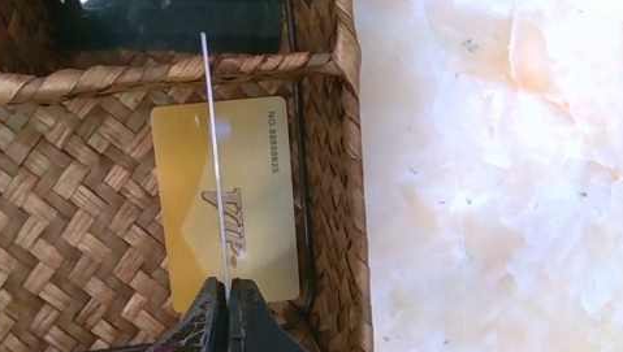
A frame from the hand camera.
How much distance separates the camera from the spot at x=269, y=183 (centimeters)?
approx. 23.5 cm
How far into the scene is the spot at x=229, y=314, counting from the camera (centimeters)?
approx. 11.4 cm
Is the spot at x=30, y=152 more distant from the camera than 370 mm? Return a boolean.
false
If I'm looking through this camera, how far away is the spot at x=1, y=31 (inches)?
approx. 5.6 in
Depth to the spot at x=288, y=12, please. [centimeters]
approx. 21.8 cm
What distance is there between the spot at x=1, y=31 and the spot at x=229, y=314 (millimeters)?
approx. 97 mm
